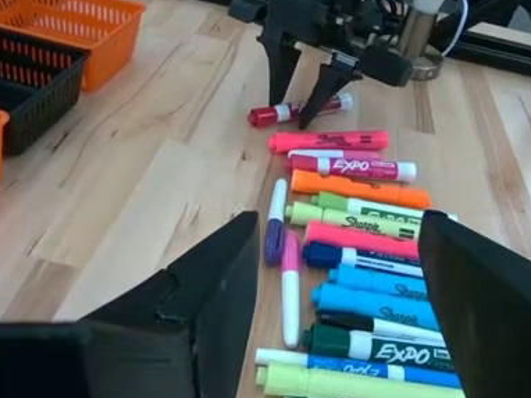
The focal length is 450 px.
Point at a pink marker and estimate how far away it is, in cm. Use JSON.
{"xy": [352, 167], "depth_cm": 39.9}
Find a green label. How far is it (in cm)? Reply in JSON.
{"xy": [396, 352], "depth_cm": 27.3}
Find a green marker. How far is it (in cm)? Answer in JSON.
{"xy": [303, 213], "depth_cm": 35.2}
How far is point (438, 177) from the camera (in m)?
0.441
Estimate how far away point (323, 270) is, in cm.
33.0
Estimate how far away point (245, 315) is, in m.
0.088
